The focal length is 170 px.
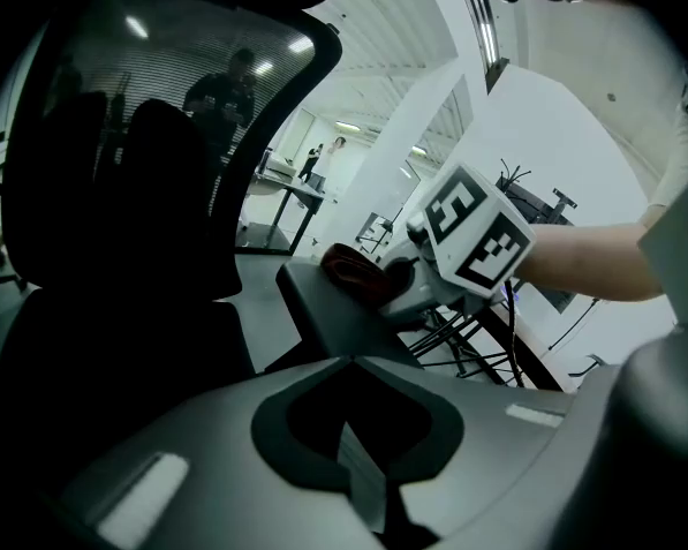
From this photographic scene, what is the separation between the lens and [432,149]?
3.166 metres

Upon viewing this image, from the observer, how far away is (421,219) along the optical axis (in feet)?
0.515

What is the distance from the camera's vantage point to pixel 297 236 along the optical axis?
4.448 ft

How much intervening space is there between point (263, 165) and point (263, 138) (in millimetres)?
846

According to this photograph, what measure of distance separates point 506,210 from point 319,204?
131.7cm

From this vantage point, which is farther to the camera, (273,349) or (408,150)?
(408,150)

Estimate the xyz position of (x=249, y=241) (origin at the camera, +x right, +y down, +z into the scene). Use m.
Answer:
(-0.705, -0.247, 1.204)

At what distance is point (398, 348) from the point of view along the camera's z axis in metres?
0.154

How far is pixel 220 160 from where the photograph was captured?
187mm

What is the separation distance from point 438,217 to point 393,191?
2.600m

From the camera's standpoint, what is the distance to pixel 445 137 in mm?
2537

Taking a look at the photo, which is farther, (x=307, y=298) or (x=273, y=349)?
(x=273, y=349)

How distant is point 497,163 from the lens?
1290mm

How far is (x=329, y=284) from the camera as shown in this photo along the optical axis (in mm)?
183

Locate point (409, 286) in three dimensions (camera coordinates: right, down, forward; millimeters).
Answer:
(67, 12, 170)

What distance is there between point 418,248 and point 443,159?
187.01 inches

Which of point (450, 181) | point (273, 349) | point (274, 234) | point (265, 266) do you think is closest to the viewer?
point (450, 181)

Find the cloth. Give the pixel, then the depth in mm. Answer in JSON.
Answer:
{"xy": [352, 268], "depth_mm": 194}
